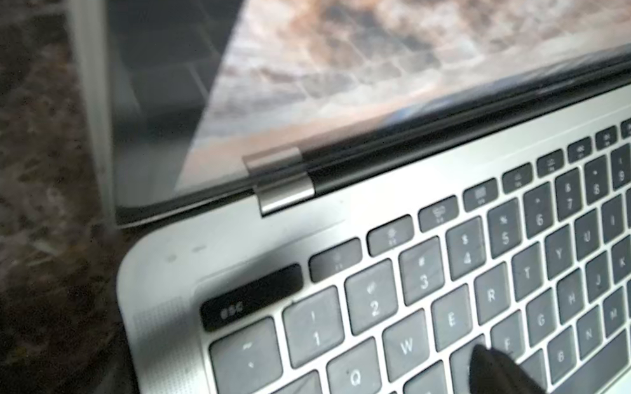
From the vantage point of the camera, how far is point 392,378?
13.5cm

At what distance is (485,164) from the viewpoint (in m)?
0.143

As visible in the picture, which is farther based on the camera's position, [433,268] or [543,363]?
[543,363]

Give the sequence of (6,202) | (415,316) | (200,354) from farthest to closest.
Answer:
(415,316), (200,354), (6,202)

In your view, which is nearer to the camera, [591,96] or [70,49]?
[70,49]

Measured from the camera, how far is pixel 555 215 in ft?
0.545

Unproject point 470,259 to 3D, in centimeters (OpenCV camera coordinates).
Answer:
(5.0, 1.8, 14.5)

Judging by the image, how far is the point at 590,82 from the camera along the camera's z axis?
16.9cm

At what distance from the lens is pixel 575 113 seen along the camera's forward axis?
16.4cm

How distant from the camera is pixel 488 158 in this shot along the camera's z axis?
0.471 feet

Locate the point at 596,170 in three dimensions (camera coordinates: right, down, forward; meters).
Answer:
(0.112, -0.011, 0.176)

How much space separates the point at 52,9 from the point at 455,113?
11.2 centimetres

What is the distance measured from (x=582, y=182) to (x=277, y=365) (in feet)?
0.444

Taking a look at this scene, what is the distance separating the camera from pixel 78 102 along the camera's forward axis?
0.087 meters

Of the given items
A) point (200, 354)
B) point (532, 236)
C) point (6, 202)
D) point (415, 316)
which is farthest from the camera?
point (532, 236)

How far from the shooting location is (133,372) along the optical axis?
0.330 ft

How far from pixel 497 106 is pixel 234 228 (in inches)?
3.85

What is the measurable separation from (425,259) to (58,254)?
98 millimetres

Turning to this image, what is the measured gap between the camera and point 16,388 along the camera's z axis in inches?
3.61

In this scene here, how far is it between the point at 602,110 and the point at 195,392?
0.175 meters

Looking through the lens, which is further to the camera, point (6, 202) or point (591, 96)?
point (591, 96)

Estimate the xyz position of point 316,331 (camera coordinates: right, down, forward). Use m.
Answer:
(0.000, 0.032, 0.120)

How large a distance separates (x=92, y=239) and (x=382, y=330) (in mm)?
81
